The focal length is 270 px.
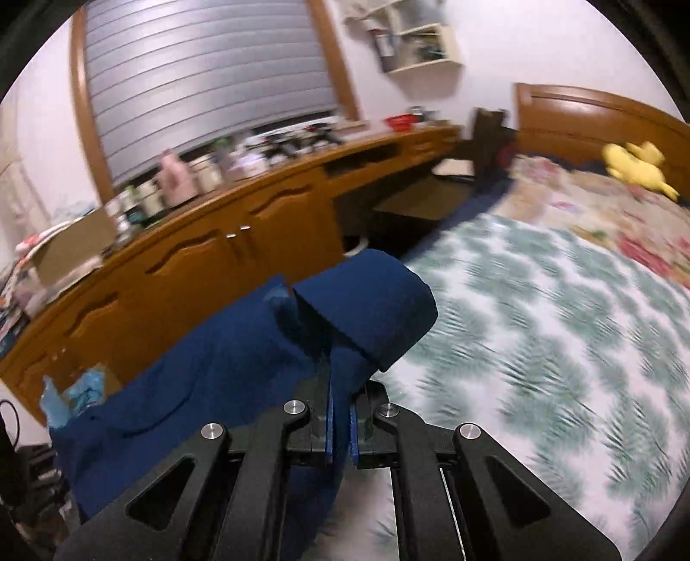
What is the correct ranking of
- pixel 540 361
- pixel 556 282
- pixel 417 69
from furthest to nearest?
pixel 417 69, pixel 556 282, pixel 540 361

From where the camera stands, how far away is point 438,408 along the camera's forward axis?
29.4 centimetres

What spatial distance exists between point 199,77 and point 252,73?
29.0 centimetres

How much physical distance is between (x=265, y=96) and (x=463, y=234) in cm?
122.6

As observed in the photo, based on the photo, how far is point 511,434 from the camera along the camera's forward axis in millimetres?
227

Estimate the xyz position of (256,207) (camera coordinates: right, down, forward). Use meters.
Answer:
(-0.274, -0.267, 0.846)

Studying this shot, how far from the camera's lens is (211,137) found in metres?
1.04

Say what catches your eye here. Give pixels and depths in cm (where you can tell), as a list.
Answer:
- bedspread (538, 345): 30.8 cm
- carved wooden headboard (594, 116)
- grey slatted shutter (202, 82): 88.1 cm
- white shelf (425, 41)
- yellow plush toy (638, 166)

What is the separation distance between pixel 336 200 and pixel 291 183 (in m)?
0.28

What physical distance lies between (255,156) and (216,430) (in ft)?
3.31

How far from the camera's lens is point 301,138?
1.16 meters

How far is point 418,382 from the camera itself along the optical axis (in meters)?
0.34

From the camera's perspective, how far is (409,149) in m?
1.22

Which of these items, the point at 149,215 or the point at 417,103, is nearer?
the point at 149,215

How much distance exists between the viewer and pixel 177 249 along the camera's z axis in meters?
0.72

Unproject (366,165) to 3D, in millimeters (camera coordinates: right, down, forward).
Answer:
(133, -545, 1107)

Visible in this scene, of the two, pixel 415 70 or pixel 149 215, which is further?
pixel 415 70

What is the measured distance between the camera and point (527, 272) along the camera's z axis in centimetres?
44.8
